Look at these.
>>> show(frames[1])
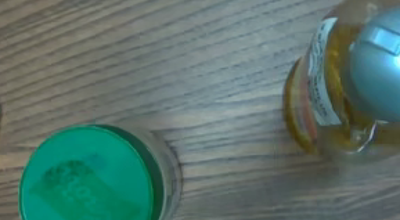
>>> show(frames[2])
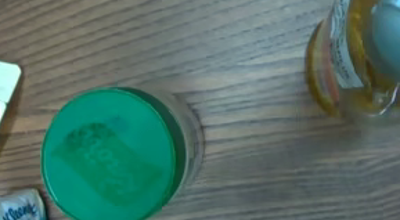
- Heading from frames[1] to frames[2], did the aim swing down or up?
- Down
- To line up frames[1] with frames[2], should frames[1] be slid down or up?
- Up
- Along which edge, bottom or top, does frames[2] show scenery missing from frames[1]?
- Bottom
